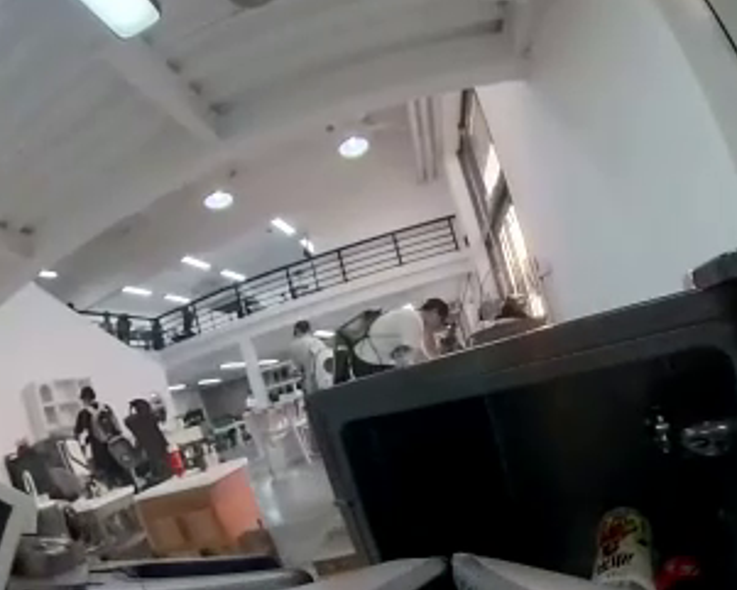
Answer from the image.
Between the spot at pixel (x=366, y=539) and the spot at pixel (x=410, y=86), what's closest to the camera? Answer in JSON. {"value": "spot at pixel (x=366, y=539)"}
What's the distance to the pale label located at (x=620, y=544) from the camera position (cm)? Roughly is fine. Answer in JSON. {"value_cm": 37}
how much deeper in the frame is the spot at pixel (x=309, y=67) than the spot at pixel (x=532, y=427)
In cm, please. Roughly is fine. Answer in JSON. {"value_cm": 203}
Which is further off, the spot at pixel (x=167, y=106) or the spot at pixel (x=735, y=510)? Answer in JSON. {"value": "spot at pixel (x=167, y=106)"}
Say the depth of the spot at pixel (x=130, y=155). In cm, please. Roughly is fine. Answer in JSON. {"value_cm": 285}
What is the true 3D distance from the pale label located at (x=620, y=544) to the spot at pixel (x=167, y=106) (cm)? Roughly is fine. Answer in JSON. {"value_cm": 291}
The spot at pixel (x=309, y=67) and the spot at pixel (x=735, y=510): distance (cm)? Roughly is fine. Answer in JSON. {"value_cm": 313}
